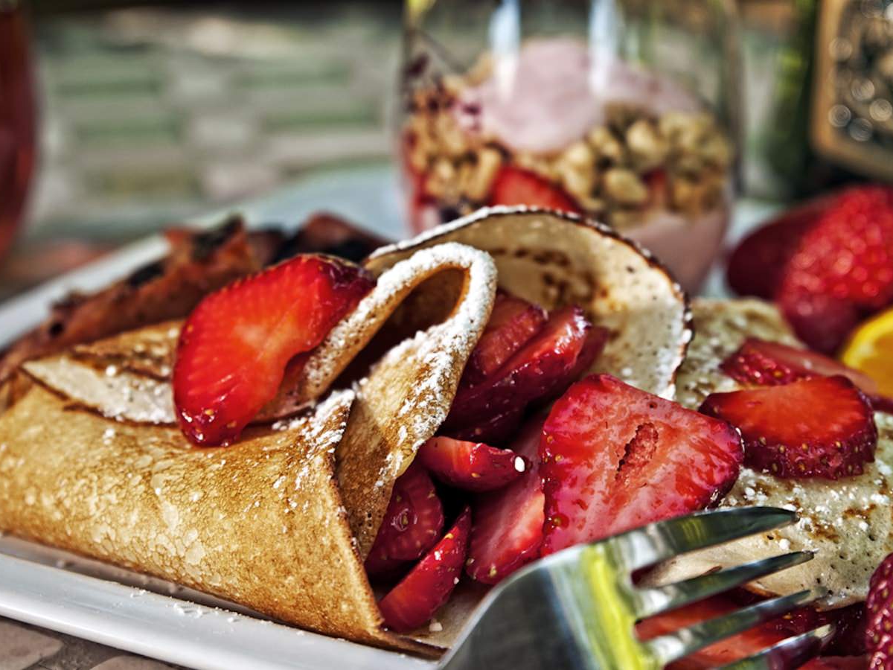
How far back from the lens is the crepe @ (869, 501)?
33.9 centimetres
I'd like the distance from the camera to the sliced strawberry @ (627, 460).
32.6 centimetres
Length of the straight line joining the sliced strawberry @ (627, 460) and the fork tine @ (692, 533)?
2.8 centimetres
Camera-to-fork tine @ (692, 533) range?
30.3 centimetres
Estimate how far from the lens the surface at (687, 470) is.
32.3 centimetres
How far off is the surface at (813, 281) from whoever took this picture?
48.1 centimetres
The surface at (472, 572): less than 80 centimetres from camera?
yes
